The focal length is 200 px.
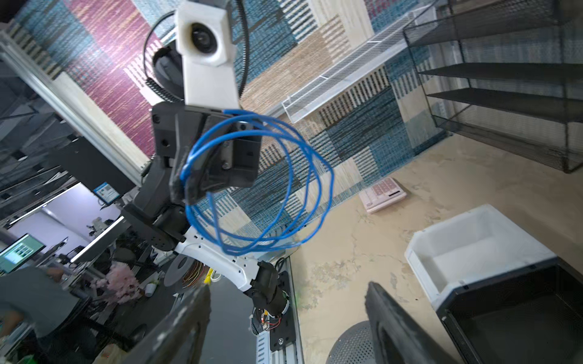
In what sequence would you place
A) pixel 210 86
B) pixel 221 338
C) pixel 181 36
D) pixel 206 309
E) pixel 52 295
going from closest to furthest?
pixel 206 309, pixel 181 36, pixel 210 86, pixel 221 338, pixel 52 295

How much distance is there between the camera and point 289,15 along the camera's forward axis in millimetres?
577

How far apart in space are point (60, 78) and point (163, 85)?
0.615 metres

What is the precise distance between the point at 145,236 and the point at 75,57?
0.531 meters

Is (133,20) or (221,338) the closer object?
(133,20)

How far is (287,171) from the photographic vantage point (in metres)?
0.777

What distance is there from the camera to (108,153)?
25.68 inches

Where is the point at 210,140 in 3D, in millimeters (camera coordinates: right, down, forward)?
(-61, -28, 160)

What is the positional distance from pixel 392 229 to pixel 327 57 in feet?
1.686

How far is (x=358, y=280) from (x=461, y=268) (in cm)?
21.3

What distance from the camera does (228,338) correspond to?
61.1cm

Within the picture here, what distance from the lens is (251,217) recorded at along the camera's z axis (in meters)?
0.844

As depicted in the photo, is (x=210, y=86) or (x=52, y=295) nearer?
(x=210, y=86)

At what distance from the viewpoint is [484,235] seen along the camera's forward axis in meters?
0.423

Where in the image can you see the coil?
(249,247)

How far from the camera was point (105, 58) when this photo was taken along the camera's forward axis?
573mm

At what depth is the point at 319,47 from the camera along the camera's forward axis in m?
0.617

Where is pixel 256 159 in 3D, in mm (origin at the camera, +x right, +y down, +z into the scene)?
(-34, -20, 218)
